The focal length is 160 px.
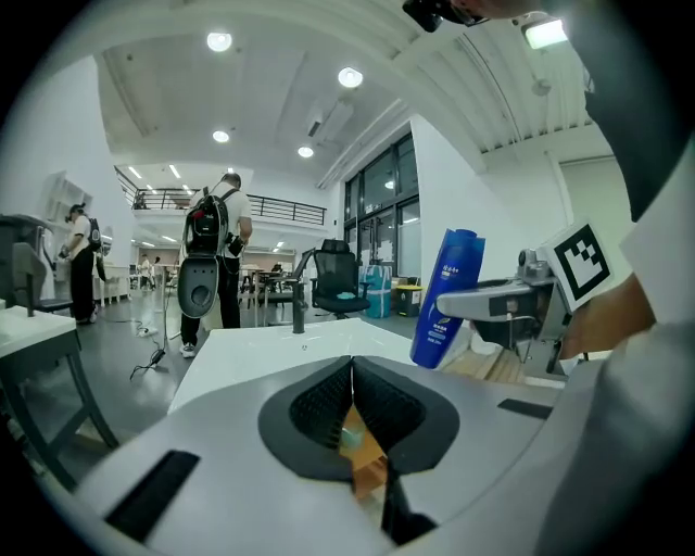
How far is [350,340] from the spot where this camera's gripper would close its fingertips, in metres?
0.49

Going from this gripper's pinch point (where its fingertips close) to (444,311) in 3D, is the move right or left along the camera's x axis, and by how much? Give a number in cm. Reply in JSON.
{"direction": "right", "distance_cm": 9.8}

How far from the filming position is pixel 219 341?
406 mm

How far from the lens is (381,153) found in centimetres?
416.7

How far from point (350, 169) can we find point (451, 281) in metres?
5.96

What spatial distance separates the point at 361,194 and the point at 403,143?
6.601ft

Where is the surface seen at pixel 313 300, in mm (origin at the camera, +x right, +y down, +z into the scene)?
(-350, 235, 1609)

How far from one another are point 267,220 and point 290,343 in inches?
227.72

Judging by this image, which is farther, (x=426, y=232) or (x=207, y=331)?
(x=426, y=232)

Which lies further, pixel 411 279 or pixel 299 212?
pixel 299 212

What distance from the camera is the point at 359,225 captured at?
5.03m

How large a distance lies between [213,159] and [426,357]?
24.953 ft

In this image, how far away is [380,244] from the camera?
4.29m

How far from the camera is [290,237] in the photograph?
6121 mm

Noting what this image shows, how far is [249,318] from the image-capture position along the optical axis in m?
2.16

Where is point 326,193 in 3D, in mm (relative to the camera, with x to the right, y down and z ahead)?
(-943, -3555, 6556)

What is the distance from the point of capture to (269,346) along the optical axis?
0.45m

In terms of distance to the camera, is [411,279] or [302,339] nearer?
[302,339]

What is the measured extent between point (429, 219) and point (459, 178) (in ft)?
2.91

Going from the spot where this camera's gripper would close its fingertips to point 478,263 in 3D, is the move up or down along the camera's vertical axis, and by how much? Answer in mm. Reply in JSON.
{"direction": "up", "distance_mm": 69}

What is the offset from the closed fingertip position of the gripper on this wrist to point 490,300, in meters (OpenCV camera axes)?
(0.129, -0.031, 0.019)

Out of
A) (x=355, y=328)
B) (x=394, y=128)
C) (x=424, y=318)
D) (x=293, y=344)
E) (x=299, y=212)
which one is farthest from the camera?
(x=299, y=212)

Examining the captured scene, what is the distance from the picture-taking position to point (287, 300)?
1.68 m

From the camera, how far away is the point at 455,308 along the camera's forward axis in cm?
15.4

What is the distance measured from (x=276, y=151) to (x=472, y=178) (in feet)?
19.80

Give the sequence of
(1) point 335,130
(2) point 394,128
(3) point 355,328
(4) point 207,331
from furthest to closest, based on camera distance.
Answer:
(1) point 335,130 → (2) point 394,128 → (4) point 207,331 → (3) point 355,328

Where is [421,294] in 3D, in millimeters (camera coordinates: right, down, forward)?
(1314, 324, 2785)
